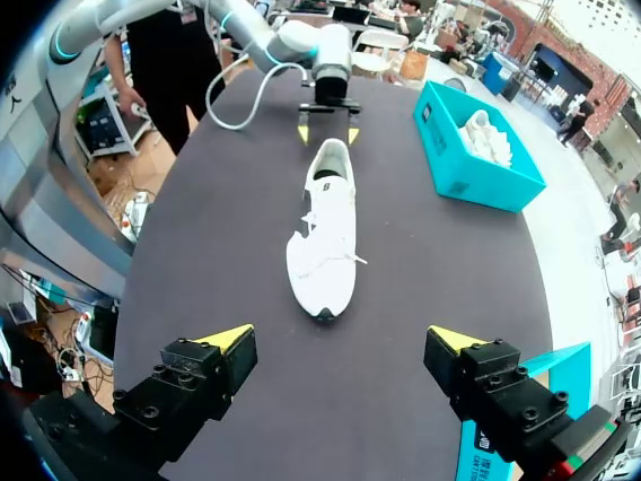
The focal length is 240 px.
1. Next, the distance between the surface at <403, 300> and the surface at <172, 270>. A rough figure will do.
Approx. 417 millimeters
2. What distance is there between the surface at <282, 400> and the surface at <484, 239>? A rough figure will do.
Approx. 530 millimeters
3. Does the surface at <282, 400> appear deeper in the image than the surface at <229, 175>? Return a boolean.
False
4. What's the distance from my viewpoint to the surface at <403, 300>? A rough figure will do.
Approx. 382 millimeters
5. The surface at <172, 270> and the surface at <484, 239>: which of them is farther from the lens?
The surface at <484, 239>
